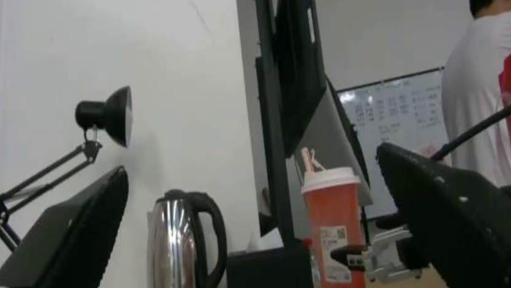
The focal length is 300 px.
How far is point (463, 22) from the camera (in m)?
2.84
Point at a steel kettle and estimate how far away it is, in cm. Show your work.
Position in the image: (181, 284)
Edge pixels: (147, 256), (226, 256)
Apparent size = 226 - 147 = 79 px
Real size: about 20.0 cm
Depth = focal length * real size / apparent size = 300 * 20.0 / 79 = 75.9 cm
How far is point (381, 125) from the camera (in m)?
2.63
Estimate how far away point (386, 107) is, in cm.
264.6
